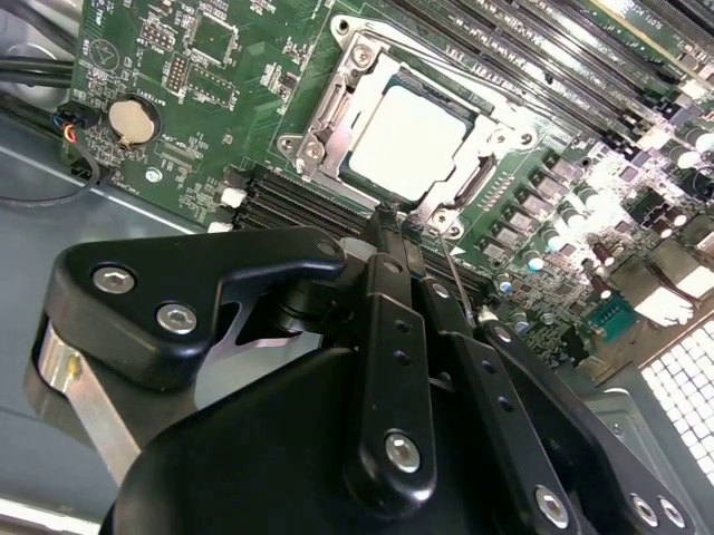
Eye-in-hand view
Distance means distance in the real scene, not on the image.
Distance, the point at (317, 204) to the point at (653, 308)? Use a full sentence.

The straight-line distance between the point at (317, 204) and the point at (653, 308) is 17.3 centimeters.

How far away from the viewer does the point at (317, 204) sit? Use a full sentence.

Seen from the camera, the point at (317, 204) lies at a depth of 22.1 centimeters.

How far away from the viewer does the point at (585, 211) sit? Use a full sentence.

The camera is separated from the point at (585, 211) by 21.7 centimeters.

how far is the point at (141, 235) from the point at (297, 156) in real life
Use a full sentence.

A string stretched from the point at (297, 156) to the point at (141, 235) would measure 8.5 centimeters.

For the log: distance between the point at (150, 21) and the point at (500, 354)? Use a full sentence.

A straight line from the point at (150, 21) to the point at (500, 354) would be 18.5 centimeters long.

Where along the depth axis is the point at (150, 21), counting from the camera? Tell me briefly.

The depth of the point at (150, 21) is 17.9 centimeters.

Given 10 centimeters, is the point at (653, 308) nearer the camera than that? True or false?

False.

